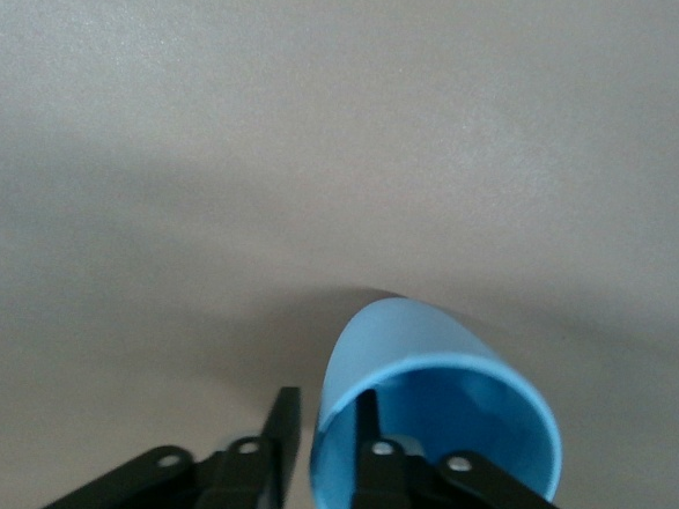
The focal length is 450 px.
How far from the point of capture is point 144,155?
0.713 feet

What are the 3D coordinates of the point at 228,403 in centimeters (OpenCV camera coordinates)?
(-6.0, 8.0, 24.1)

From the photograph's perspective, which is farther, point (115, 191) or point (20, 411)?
point (20, 411)

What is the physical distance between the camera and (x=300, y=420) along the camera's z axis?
0.550ft

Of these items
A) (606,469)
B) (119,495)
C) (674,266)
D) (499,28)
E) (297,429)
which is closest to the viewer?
(119,495)

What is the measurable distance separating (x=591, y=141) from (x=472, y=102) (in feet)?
0.205

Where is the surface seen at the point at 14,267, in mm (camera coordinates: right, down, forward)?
(-162, 7, 228)

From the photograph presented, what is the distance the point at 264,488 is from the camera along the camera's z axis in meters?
0.103

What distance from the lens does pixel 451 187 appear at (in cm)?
22.0

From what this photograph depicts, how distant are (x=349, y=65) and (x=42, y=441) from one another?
25.5 cm

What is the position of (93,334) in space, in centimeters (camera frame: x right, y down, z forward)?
(-12.7, 4.2, 23.4)

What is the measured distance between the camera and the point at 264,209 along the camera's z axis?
222 millimetres

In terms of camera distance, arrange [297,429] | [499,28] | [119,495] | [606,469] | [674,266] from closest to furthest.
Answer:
[119,495] < [297,429] < [499,28] < [674,266] < [606,469]

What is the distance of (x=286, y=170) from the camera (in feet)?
0.717

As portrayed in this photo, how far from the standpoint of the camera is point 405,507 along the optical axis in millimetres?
91

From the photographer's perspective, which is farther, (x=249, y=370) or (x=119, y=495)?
(x=249, y=370)

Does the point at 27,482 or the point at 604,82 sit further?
the point at 27,482

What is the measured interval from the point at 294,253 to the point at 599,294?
0.527 feet

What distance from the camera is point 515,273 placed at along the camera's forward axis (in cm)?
22.7

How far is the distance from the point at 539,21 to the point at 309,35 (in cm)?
10.7

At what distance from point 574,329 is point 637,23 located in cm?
15.1

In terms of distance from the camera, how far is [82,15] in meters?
0.206

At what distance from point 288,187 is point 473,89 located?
10.0 centimetres
